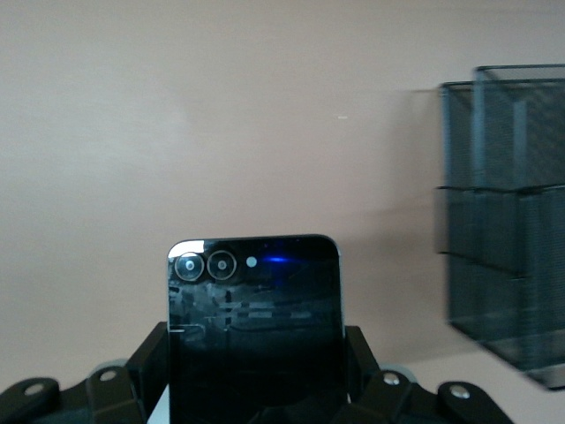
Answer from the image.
Operator: Estimate the camera's range to the spot at (386, 243). [centimetres] No need to be exact. Say it as you would aloud.
Robot: forty-five centimetres
Operator: how far apart the spot at (246, 340) and the spot at (11, 298)
[centimetres] No need to be exact. Say it as you would aloud.
Robot: thirty-eight centimetres
Operator: distance camera the spot at (246, 340)
[centimetres] No need to be exact. Say it as you would aloud.
Robot: fourteen centimetres
Operator: Is the camera more than 70 centimetres away from the spot at (506, 237)? Write 1 for yes and 0 for no.
Robot: 0
Operator: Work out how far the spot at (78, 376) is from the camera's viewpoint. [centimetres] No need to be exact. Say it as you would aloud.
Robot: forty centimetres
Operator: How far apart are the spot at (506, 237) and the spot at (78, 376) in real space, point to point, in centimetres? No need to be exact. Say it as you would aloud.
Robot: fifty-one centimetres
